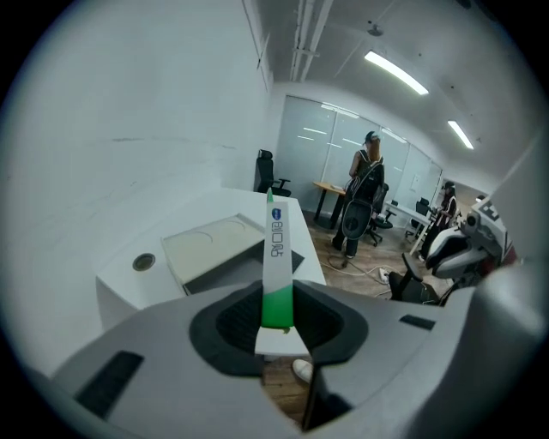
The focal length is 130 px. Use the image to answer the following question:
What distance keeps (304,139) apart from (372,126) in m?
1.42

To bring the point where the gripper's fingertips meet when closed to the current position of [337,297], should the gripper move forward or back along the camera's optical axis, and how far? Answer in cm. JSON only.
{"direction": "back", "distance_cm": 4.4}

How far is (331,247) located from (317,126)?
2064 mm

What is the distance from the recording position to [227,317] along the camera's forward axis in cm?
5.4

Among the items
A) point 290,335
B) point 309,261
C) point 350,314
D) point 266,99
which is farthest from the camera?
point 266,99

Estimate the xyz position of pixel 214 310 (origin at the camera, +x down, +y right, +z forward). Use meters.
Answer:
(0.046, -0.031, 0.053)

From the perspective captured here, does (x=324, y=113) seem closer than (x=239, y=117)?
No

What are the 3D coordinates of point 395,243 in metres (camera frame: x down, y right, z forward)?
(0.496, 2.395, 2.027)

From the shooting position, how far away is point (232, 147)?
0.90 m

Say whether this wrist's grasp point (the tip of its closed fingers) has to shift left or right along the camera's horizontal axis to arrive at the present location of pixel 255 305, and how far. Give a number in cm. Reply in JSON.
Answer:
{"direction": "left", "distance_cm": 2.2}

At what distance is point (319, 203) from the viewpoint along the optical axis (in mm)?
2196

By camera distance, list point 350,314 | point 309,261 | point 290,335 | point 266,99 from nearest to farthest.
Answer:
point 350,314 → point 290,335 → point 309,261 → point 266,99

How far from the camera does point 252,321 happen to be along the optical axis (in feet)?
0.23

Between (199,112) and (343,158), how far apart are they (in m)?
2.48

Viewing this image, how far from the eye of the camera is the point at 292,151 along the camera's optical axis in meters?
2.19

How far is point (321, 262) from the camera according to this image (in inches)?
52.74

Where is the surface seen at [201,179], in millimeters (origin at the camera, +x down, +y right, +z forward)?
(-201, -389, 596)

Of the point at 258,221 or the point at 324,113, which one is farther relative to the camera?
the point at 324,113

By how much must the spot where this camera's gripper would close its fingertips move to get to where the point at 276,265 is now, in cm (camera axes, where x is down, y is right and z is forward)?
(-1.5, -0.8, -0.9)

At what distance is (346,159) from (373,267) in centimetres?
193.0

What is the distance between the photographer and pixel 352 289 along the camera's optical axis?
104.5 centimetres

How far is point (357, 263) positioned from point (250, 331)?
1726 mm

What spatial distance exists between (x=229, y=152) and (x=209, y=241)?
842mm

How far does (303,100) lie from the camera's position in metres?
1.78

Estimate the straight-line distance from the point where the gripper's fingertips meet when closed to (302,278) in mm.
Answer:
202

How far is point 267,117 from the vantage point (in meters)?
1.73

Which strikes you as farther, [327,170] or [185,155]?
[327,170]
